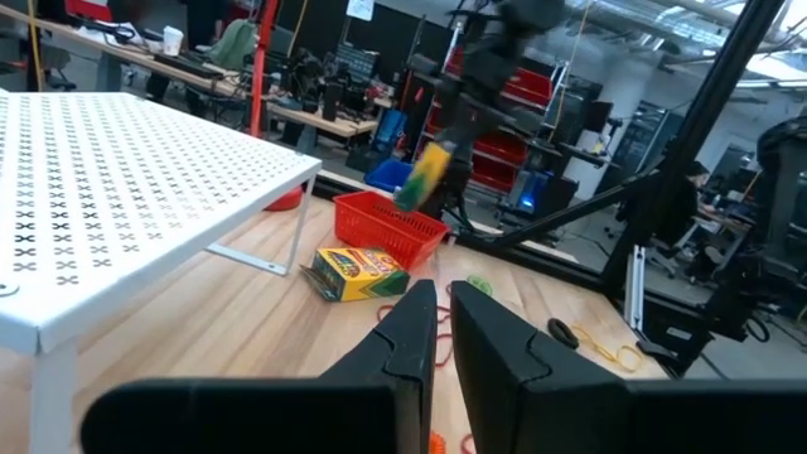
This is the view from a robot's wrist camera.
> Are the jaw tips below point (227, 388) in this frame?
No.
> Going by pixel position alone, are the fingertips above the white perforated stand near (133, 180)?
No.
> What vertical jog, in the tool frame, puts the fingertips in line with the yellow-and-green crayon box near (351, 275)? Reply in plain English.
The TCP, moving up or down in the end effector's frame to center on the yellow-and-green crayon box near (351, 275), needs to go 15 centimetres down.
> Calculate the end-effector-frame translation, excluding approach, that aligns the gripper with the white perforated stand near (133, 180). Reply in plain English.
You'd go 18 centimetres to the left and 0 centimetres up.
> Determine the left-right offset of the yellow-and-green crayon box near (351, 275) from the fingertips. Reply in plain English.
Approximately 7 centimetres to the left.
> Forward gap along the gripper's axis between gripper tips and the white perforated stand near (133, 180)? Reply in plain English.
It's 14 centimetres.
